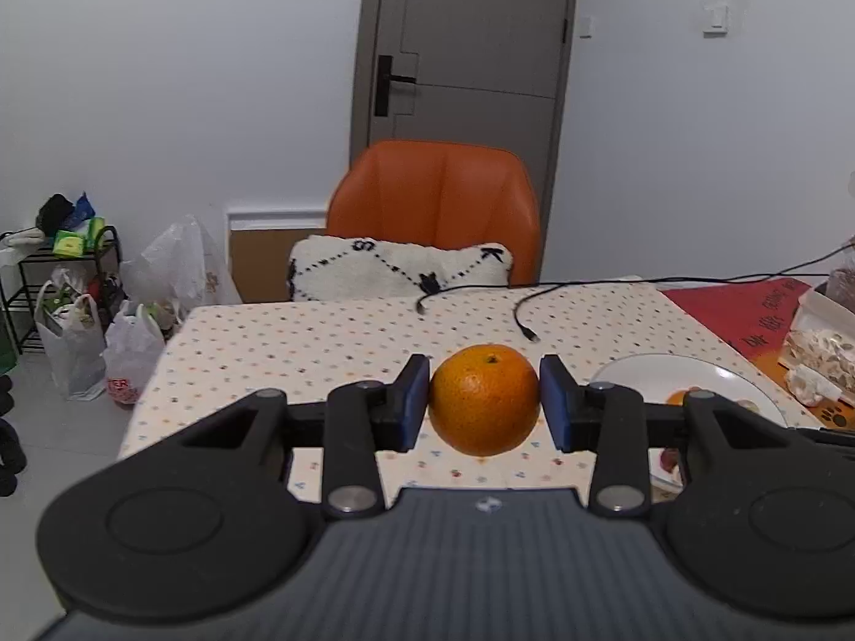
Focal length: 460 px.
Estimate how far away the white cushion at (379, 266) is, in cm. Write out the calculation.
Actual size ≈ 46.9 cm
Edge pixels: (289, 268), (511, 264)
Size in the image = √((511 − 289)² + (268 − 264)²) = 222 px
Distance from the camera = focal length × actual size ÷ size in the image = 460 × 46.9 ÷ 222 = 97.2 cm
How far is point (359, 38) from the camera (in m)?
1.511
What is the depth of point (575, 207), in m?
1.837
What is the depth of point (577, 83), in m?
1.777
